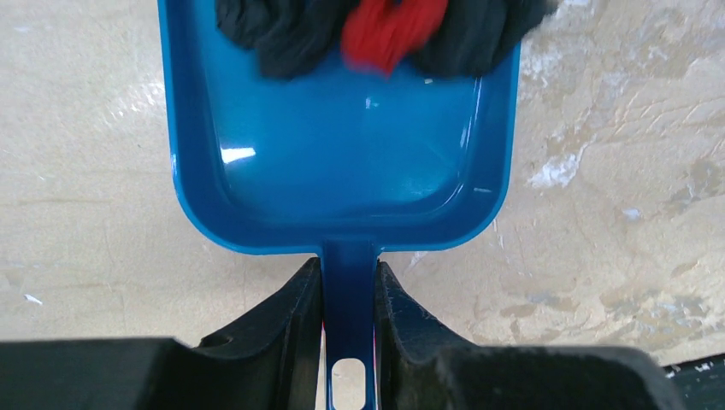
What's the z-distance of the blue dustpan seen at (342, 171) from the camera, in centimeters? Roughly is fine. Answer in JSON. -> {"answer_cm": 15}
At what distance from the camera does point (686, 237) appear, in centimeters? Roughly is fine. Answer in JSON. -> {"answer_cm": 19}
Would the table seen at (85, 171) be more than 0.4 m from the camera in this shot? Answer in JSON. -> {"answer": false}
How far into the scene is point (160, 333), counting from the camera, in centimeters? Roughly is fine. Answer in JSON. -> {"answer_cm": 19}
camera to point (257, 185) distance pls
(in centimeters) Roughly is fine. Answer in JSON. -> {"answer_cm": 15}
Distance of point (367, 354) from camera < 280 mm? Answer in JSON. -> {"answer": true}
